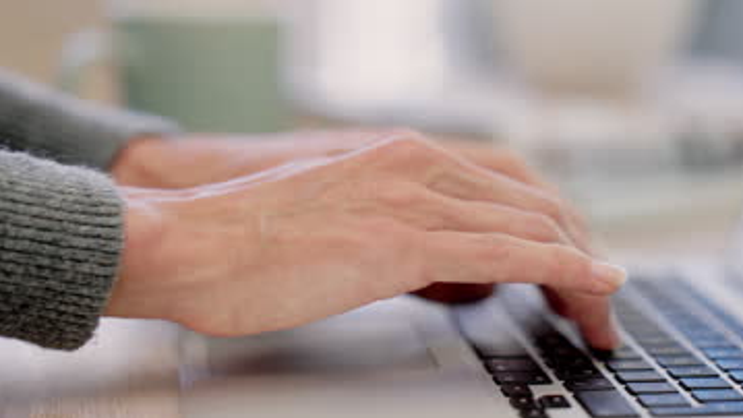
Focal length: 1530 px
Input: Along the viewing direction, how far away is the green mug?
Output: The z-distance from the camera to the green mug is 86.4 cm.
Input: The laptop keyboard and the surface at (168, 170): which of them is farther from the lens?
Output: Comparing the laptop keyboard with the surface at (168, 170), the object at greater depth is the surface at (168, 170).
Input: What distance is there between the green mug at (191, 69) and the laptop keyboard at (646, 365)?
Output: The segment joining the green mug at (191, 69) and the laptop keyboard at (646, 365) has a length of 46.6 cm.
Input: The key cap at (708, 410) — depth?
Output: The depth at the key cap at (708, 410) is 43.5 cm.
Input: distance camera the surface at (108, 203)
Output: The depth at the surface at (108, 203) is 44.0 cm.
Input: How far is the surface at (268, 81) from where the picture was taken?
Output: The depth at the surface at (268, 81) is 89.1 cm.
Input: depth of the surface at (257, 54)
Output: The image puts the surface at (257, 54) at a depth of 88.0 cm.
